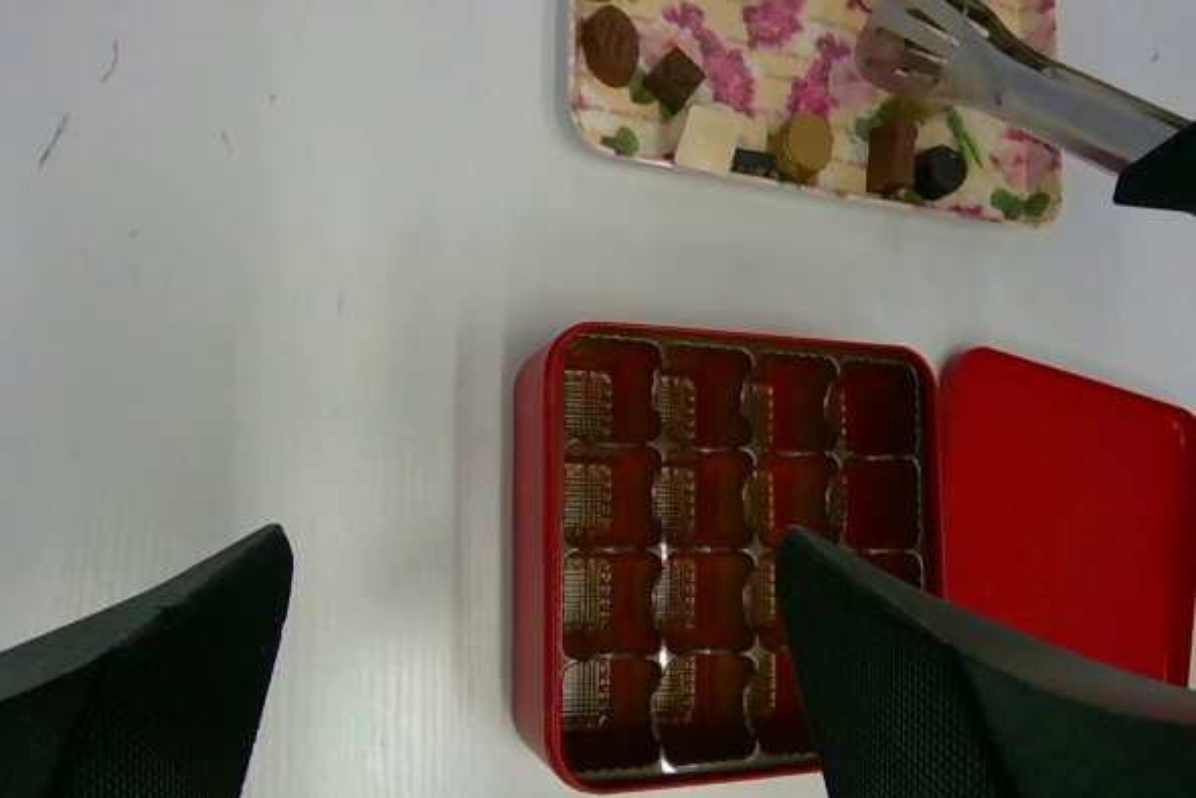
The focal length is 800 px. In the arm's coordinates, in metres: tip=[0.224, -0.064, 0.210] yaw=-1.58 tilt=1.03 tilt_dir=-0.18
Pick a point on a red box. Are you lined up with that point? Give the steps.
Red box: pixel (539, 574)
Spot straight below the gripper: (409, 555)
Error right in the image ≈ 0.046 m
Error up in the image ≈ -0.008 m
Image right, in the arm's axes = (cos(yaw), sin(yaw)) = (cos(-1.58), sin(-1.58)) = (-0.009, -1.000)
Image up, in the arm's axes = (-sin(yaw), cos(yaw)) = (1.000, -0.009)
Move = error right * image right + error up * image up = 0.046 * (-0.009, -1.000) + (-0.008) * (1.000, -0.009) = (-0.008, -0.046) m
New position = tip + move = (0.224, -0.064) + (-0.008, -0.046) = (0.216, -0.110) m
Distance to move = sqrt((-0.008)^2 + (-0.046)^2) = 0.047 m
Lined up (within 0.02 m)? 0.047 >= 0.02, so no
